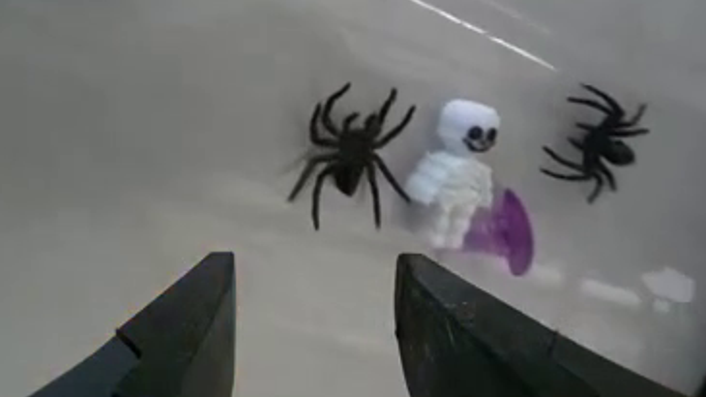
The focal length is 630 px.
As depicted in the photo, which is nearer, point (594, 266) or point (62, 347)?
point (62, 347)

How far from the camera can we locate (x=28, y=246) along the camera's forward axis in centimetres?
12.0

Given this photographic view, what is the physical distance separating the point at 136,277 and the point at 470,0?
96 millimetres

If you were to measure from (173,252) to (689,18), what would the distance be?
5.70 inches

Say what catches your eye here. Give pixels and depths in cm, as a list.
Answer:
- white skeleton (457,169): 15.4 cm

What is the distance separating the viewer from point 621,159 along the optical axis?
0.180 m

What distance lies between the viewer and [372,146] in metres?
0.146

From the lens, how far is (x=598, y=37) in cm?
16.4

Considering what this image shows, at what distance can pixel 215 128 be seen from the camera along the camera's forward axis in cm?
12.9

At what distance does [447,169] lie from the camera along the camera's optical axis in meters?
0.154

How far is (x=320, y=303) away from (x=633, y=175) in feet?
0.315

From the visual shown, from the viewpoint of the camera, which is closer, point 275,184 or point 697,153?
point 275,184

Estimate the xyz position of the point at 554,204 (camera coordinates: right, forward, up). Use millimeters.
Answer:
(53, 176, -1)

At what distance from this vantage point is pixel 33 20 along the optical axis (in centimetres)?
10.7

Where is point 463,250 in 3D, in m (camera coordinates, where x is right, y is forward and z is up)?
(0.028, 0.167, -0.013)

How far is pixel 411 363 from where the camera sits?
0.332ft

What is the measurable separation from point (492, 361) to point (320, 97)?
0.252ft

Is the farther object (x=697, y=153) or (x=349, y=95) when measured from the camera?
(x=697, y=153)
